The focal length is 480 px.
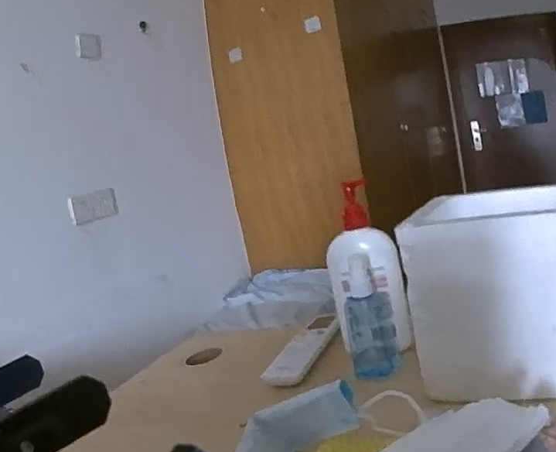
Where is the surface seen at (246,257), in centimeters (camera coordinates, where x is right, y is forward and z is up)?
(-14.0, 209.4, -13.4)

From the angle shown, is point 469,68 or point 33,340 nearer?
point 33,340

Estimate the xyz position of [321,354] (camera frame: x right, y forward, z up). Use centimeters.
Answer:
(5.1, 56.3, -15.6)

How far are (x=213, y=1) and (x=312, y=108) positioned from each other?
0.723 m

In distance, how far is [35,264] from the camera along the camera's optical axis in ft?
4.000

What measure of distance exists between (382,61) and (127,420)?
2.063m

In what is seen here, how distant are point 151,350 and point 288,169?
875 millimetres

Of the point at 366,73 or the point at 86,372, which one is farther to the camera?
the point at 366,73

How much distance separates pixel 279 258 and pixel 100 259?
0.832 meters

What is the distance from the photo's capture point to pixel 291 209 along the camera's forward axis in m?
1.948

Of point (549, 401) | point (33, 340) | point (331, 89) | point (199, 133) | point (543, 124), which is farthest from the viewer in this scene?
point (543, 124)

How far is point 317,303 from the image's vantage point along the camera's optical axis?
161.1 cm

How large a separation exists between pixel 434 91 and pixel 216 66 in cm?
189.3

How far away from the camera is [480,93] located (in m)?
3.719

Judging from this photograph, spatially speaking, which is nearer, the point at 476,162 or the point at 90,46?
the point at 90,46

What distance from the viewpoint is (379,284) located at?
48.1 cm

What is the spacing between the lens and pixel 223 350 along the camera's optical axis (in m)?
0.682

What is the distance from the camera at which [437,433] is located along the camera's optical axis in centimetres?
29.0

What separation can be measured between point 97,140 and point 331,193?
90.9 cm

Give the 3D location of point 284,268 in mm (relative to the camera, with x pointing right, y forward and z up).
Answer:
(26, 2015, -181)

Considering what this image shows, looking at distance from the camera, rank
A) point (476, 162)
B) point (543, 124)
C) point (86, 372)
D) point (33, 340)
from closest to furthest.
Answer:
1. point (33, 340)
2. point (86, 372)
3. point (543, 124)
4. point (476, 162)

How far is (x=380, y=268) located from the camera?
0.484 meters

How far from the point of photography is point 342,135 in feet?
5.852
